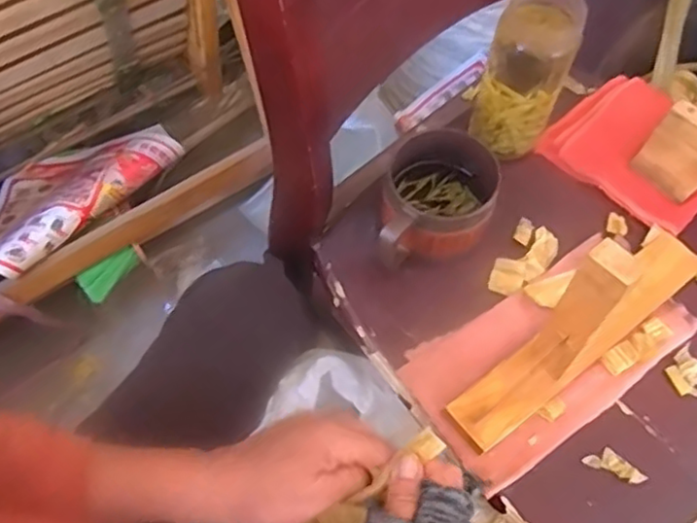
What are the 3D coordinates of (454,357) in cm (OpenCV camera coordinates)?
(8.8, 8.0, 54.2)

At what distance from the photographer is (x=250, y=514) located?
1.193ft

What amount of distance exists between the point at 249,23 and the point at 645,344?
40.3 cm

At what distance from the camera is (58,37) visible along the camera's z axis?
745 mm

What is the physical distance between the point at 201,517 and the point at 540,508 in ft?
0.889

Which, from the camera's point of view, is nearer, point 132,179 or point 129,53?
point 129,53

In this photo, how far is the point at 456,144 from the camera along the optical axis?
0.570m

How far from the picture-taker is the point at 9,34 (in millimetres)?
700

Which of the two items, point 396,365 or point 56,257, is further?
point 56,257

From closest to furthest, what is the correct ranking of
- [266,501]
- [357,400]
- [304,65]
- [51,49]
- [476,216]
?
[266,501]
[304,65]
[476,216]
[357,400]
[51,49]

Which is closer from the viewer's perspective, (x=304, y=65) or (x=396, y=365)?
(x=304, y=65)

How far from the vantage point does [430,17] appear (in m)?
0.565

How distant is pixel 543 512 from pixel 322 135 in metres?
0.335

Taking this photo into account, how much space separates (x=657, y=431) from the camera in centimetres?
52.4

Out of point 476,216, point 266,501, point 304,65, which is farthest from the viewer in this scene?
point 476,216

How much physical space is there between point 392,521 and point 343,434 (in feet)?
0.195

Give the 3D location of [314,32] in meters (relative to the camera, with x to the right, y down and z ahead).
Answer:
(-0.023, -0.150, 0.439)

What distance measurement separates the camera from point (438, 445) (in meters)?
0.384

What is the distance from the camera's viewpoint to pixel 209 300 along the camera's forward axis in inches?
21.56

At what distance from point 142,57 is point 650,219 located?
0.651m

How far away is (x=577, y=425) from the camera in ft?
1.700

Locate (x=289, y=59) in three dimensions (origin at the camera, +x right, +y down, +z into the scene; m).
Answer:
(-0.038, -0.127, 0.419)

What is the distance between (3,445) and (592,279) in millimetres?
364
